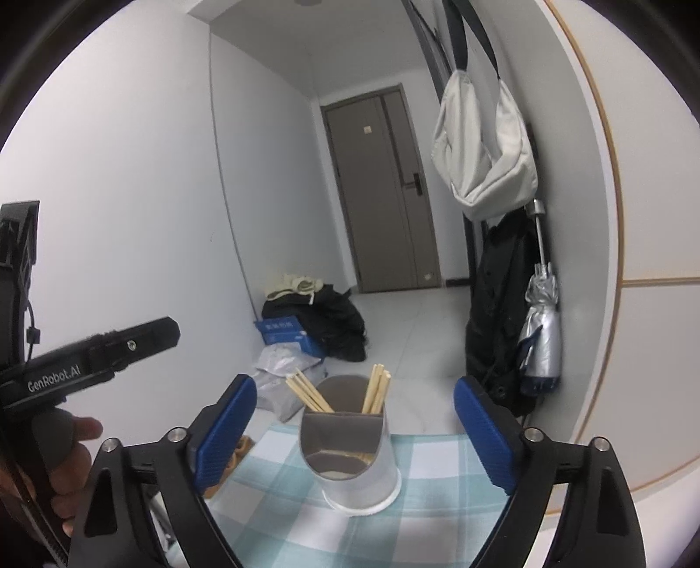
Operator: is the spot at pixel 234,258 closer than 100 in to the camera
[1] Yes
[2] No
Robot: [1]
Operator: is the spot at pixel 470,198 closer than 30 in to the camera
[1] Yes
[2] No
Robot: [1]
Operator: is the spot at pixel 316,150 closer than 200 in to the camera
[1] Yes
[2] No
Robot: [1]
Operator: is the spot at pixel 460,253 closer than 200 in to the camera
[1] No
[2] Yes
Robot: [2]
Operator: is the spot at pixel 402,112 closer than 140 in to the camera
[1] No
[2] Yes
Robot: [2]
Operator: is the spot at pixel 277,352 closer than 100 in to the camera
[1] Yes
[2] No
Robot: [1]
